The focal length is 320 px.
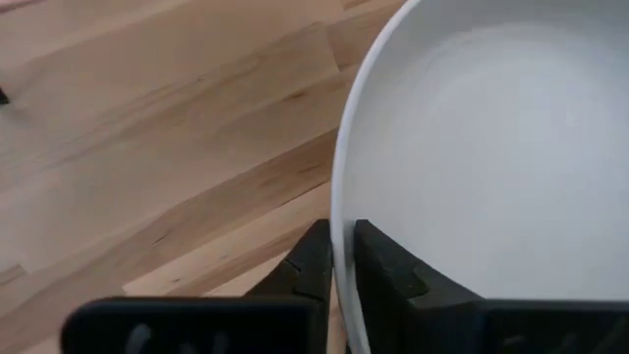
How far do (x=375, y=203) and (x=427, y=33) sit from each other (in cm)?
7.6

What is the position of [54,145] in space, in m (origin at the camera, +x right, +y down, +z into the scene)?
(-0.192, -0.025, 0.231)

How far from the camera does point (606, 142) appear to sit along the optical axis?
160 mm

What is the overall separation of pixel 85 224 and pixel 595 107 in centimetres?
34.5

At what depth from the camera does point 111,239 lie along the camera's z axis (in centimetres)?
25.9

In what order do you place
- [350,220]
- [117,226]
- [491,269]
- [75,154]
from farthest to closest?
[117,226], [75,154], [491,269], [350,220]

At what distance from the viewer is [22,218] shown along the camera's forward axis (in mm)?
237

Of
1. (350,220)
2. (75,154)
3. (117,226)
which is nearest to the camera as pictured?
(350,220)

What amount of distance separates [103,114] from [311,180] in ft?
0.56

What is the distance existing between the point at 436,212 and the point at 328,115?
0.16m

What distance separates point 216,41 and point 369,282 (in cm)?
22.8

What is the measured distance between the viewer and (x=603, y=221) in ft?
0.53

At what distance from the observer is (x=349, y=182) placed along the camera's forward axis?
5.01 inches

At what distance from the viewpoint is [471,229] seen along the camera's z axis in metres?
0.15

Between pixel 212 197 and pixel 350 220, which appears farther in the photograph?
pixel 212 197

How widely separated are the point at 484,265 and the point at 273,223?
18.7 centimetres

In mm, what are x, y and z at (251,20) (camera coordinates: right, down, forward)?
(-51, -124, 246)

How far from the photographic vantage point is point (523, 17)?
0.15 meters

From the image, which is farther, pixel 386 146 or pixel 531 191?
pixel 531 191

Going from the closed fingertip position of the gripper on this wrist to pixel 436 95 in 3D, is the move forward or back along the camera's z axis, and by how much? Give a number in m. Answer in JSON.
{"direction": "forward", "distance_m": 0.037}

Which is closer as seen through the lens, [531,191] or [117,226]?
[531,191]

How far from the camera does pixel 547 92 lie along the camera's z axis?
0.512 feet

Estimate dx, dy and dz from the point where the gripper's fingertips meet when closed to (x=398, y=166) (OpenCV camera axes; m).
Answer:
(0.026, -0.025, 0.031)

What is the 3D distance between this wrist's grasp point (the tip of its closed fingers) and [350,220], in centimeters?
1.4

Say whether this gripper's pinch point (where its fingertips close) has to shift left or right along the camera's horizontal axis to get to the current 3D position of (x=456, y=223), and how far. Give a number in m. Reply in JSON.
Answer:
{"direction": "right", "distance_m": 0.056}

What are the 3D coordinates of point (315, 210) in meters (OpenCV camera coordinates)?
(-0.001, 0.030, 0.305)

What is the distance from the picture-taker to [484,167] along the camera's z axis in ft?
0.50
